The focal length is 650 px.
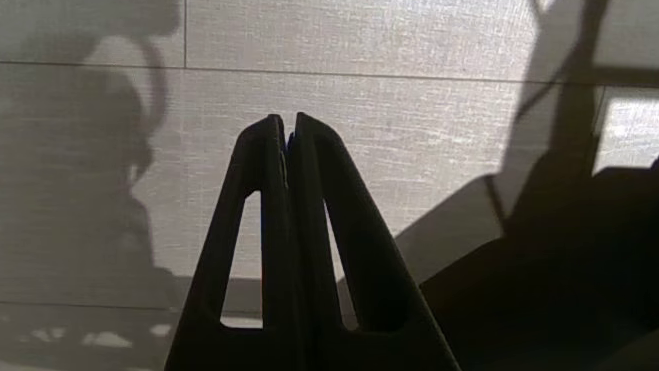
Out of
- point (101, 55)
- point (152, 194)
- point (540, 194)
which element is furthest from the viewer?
point (540, 194)

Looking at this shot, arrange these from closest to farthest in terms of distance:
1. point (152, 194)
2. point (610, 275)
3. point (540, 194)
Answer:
1. point (152, 194)
2. point (540, 194)
3. point (610, 275)

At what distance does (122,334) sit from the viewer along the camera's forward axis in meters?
0.507

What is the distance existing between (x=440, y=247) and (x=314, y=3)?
0.206 meters

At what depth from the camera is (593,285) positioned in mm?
535

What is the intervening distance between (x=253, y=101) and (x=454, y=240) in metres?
0.184

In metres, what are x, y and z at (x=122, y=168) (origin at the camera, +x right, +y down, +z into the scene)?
(-0.145, -0.012, 0.443)

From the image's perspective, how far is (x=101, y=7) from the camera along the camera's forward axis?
0.392 m

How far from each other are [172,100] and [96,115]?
0.175 ft

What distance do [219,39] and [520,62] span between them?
0.646 ft

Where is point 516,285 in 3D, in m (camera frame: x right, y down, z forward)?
(0.140, 0.075, 0.526)

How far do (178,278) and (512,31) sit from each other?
29.0 centimetres

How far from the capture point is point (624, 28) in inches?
17.45

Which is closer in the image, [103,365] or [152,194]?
[152,194]

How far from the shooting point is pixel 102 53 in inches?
15.96

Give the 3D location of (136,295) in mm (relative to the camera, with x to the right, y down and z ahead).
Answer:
(-149, 85, 491)

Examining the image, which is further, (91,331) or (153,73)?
(91,331)

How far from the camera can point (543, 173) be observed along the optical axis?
0.485m

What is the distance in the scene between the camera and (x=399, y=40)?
0.428 meters

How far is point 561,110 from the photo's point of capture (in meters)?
0.465

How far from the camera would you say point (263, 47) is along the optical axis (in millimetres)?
418

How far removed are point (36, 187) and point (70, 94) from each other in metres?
0.077

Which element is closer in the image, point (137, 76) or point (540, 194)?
point (137, 76)
